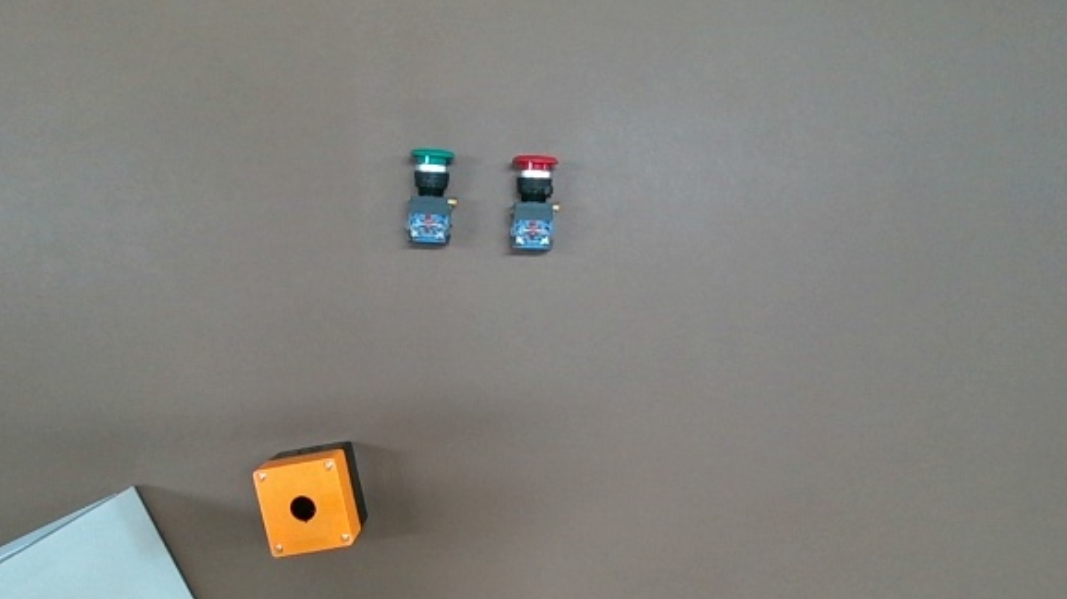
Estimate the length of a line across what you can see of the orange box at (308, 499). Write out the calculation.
Real size: about 8.3 cm
Edges: (262, 510), (359, 489)
Apparent size = sqrt((359 - 262)^2 + (510 - 489)^2) = 99 px
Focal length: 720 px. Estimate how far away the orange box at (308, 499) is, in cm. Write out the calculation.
Distance from the camera = focal length * real size / apparent size = 720 * 8.3 / 99 = 60.4 cm
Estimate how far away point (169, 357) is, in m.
0.651
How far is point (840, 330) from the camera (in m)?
0.630
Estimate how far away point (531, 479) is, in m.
0.659
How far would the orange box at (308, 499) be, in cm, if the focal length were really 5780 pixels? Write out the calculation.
Distance from the camera = focal length * real size / apparent size = 5780 * 8.3 / 99 = 484.6 cm
